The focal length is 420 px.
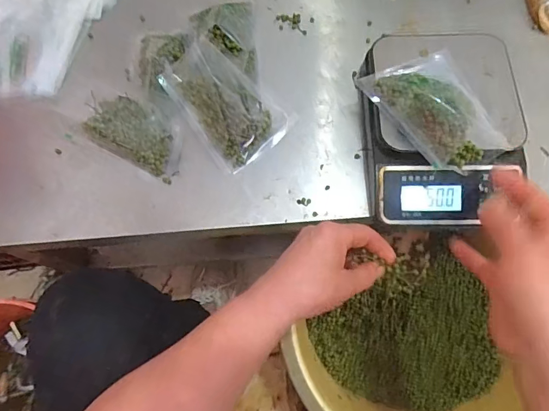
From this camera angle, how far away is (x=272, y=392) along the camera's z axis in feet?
2.653

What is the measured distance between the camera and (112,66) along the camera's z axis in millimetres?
532

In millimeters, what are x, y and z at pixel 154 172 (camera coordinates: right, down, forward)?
(-132, -36, 469)

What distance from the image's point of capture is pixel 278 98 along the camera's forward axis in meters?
0.500

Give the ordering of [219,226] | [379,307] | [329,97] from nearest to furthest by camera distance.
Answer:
[219,226]
[329,97]
[379,307]

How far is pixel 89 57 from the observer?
53.8 centimetres

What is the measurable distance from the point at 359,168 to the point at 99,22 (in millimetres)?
391

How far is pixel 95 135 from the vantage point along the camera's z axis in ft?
1.551

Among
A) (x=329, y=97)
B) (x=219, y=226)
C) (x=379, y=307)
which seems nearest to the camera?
(x=219, y=226)

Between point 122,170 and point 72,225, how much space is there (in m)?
0.080

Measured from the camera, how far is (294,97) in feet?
1.653

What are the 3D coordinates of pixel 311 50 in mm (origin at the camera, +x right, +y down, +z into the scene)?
(47, -195, 536)

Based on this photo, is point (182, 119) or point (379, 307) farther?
point (379, 307)

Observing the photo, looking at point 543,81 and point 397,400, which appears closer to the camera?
point 543,81

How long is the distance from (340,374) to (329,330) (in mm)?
64

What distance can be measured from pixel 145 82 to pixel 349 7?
0.286 meters

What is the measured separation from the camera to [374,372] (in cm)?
61.2

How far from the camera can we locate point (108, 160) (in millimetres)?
475

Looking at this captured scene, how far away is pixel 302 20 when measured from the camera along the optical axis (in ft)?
1.808

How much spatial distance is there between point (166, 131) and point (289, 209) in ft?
0.523

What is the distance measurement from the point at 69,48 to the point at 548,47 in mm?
599

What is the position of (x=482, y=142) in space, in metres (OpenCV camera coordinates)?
(0.197, -0.060, 0.404)
